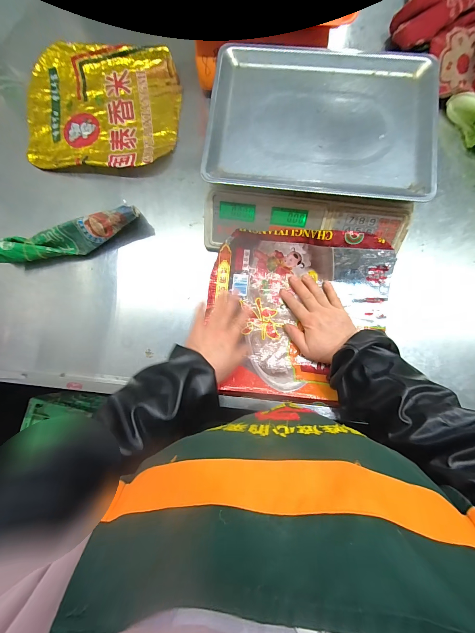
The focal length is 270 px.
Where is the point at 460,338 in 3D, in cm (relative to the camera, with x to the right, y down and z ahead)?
(37.8, 3.7, 46.0)

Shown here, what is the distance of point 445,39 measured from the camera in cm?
49.7

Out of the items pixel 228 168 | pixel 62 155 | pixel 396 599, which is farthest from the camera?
pixel 62 155

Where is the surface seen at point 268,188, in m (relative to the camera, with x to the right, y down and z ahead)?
(0.048, -0.198, 0.419)

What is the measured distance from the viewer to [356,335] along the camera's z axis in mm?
409

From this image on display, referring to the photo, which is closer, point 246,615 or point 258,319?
point 246,615

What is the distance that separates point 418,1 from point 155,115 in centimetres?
51.4

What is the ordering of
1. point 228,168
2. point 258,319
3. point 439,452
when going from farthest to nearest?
point 258,319 > point 228,168 > point 439,452

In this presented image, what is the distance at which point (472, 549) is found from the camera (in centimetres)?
15.9

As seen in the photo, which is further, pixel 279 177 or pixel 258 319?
pixel 258 319

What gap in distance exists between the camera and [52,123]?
0.54 metres

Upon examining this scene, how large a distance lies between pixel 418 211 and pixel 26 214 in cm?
80.6

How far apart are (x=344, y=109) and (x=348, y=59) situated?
0.237 feet

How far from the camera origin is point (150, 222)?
1.706 ft

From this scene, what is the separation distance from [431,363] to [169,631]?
0.49 m

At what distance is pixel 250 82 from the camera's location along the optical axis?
1.401ft

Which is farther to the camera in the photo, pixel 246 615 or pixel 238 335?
pixel 238 335

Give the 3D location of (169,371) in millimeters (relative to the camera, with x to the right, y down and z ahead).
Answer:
(-91, 74, 362)

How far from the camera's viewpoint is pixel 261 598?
14.3 centimetres

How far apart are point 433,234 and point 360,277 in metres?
0.16

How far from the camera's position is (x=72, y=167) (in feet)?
1.75

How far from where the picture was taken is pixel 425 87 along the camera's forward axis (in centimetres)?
41.1

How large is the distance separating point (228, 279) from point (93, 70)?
510 millimetres
